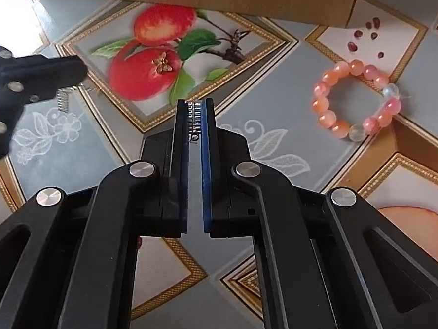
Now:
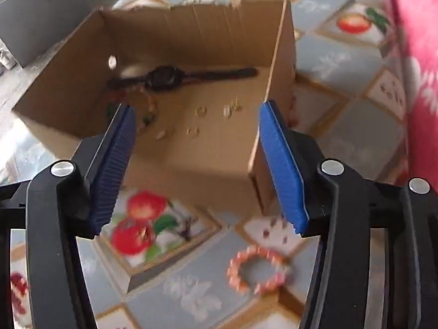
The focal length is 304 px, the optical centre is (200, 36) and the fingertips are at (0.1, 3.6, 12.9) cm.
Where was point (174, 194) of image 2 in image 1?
[206, 1]
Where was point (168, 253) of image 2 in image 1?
[206, 86]
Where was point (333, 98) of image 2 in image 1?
out of view
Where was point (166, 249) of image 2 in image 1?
[202, 81]
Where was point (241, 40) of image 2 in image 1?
out of view
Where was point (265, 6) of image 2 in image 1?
out of view
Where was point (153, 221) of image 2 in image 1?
[177, 41]
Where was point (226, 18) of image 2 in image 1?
out of view
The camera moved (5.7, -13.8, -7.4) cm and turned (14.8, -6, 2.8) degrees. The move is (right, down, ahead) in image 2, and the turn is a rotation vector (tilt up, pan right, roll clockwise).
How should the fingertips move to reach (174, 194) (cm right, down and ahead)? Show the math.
Match in image 1: (206, 1)
Lens distortion: too large to triangulate
Depth ≈ 26.2 cm
Right of the camera ≈ -2.4 cm
Down from the camera ≈ 15.1 cm
From the fingertips = (right, down, depth) - fingertips = (-2.4, 15.1, 26.2) - (0.1, 3.6, 12.9) = (-2.5, 11.5, 13.3) cm
Between the fingers? no
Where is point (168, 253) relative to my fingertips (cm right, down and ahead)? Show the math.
Match in image 1: (206, 86)
Lens distortion: too large to triangulate
Depth ≈ 24.1 cm
Right of the camera ≈ -3.1 cm
Down from the camera ≈ 21.3 cm
From the fingertips = (right, down, depth) - fingertips = (-3.1, 21.3, 24.1) - (0.1, 3.6, 12.9) = (-3.2, 17.7, 11.2) cm
Between the fingers? no
